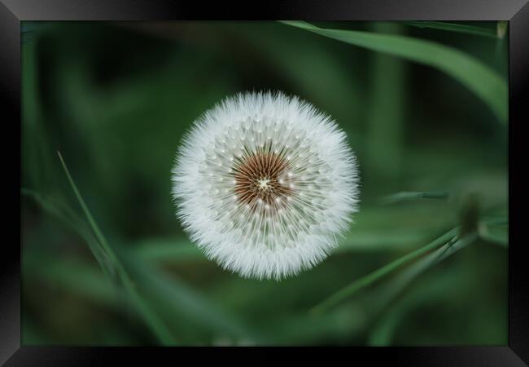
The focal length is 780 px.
3D dist the thin green leaf @ <429, 57> to the white fluffy sphere @ <264, 185> (centimeters) ... 5.4
pixel <32, 74> / pixel <428, 52> distance (centimeters) ... 10.1
estimated depth of the white fluffy sphere @ <264, 185> (centimeters) ... 19.2
